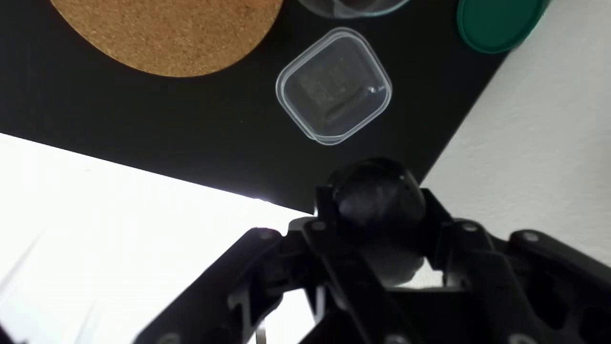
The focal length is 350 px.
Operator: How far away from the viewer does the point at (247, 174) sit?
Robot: 380mm
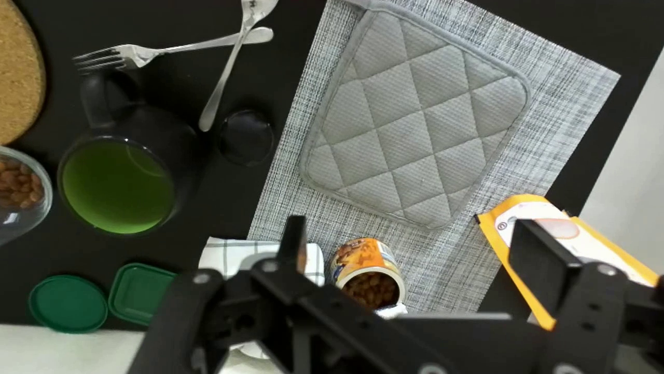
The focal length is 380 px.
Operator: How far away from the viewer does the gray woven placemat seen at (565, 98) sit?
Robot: 416mm
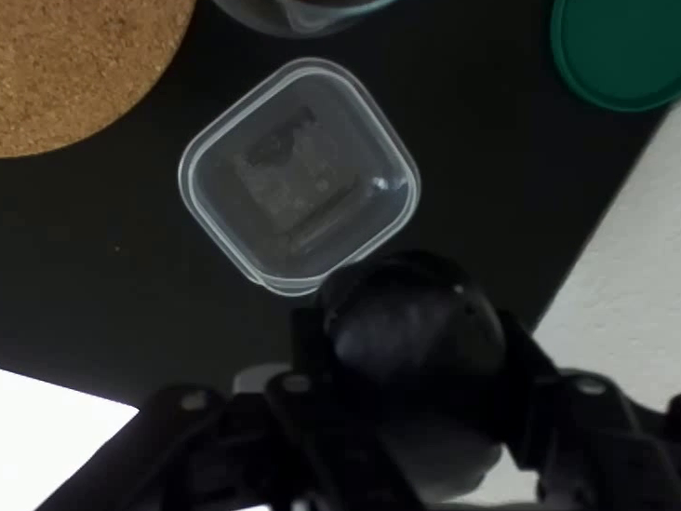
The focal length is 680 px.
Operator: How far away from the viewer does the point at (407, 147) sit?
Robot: 342mm
